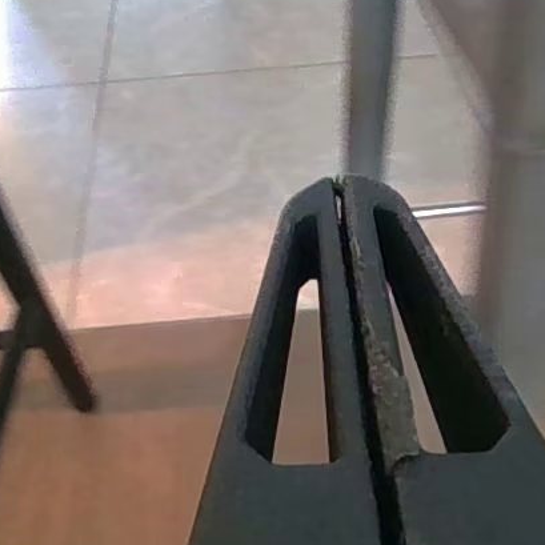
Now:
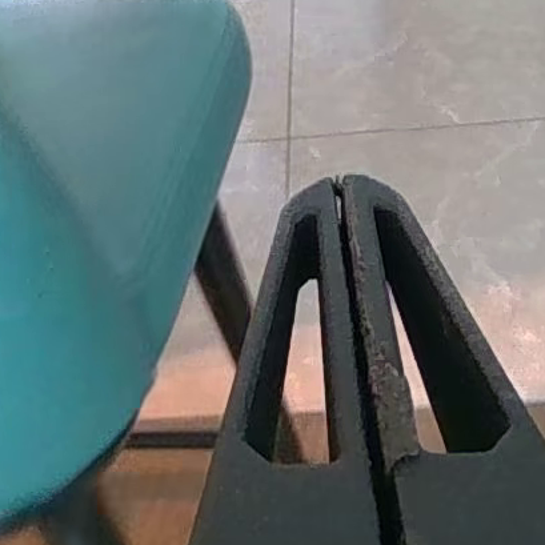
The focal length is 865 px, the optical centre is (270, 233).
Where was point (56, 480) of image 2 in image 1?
out of view
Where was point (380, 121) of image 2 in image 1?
[196, 67]
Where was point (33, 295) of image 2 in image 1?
out of view
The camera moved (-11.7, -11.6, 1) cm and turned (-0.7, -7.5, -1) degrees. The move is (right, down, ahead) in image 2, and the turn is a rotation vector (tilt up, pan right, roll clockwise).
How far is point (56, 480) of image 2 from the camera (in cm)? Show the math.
Match in image 1: out of view, so can't triangulate
Depth ≈ 34.4 cm
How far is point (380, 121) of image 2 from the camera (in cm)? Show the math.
Match in image 1: (196, 67)
Lens distortion: small
Corrected for the turn = (196, 67) rotated by (0.7, 7.5, 1) degrees = (312, 56)
Disparity in x = 312 - 380 = -68 px
Pixels from centre = 312 - 270 = 42 px
Depth = (focal length · move right - pixels from centre · move ahead) / disparity = (865 · (-11.7) - 42 · 1) / (-68) = (-10120.5 - 42) / (-68) = -10162.5 / (-68) = 149.4 cm
